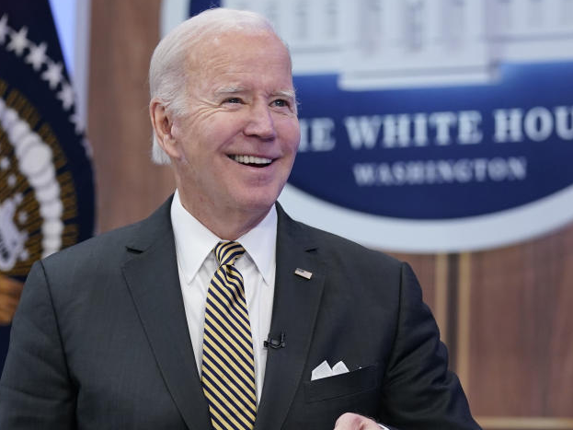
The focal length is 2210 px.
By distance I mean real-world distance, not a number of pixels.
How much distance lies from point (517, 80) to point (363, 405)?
3.05 meters

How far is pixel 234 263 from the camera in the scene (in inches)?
154

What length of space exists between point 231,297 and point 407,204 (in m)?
3.06

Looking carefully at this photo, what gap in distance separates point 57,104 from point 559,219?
1.52m

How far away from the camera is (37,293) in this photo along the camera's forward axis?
3899 millimetres

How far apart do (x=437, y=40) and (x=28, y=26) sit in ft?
4.13

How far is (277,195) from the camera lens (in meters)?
3.90

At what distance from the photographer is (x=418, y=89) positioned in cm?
686

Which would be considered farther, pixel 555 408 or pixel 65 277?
pixel 555 408

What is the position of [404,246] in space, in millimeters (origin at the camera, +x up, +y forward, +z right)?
(-95, 6748, 359)

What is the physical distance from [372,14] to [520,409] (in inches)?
52.5

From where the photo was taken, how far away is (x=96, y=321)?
3.81m

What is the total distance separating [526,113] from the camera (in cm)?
666

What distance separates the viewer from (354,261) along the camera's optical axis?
410 cm

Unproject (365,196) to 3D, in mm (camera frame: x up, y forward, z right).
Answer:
(57, 6910, 247)

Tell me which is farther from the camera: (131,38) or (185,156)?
(131,38)

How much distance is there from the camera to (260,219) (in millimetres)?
4032

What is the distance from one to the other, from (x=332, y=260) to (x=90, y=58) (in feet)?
12.1

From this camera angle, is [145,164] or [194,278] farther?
[145,164]

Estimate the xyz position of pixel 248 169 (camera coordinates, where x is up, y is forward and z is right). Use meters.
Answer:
(0.08, 3.83, -0.07)

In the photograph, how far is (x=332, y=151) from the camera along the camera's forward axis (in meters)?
7.01
